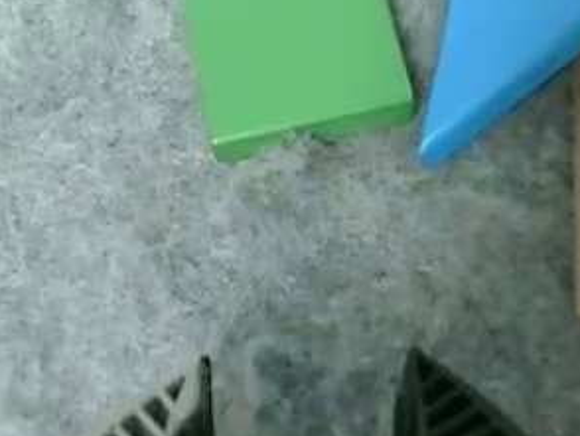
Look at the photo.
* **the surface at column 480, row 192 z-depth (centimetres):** 15.5
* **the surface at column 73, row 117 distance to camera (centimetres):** 16.8
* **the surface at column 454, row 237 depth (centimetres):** 15.4
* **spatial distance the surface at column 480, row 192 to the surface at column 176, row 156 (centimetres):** 5.5
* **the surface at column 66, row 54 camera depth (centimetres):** 17.2
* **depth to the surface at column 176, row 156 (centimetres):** 16.4
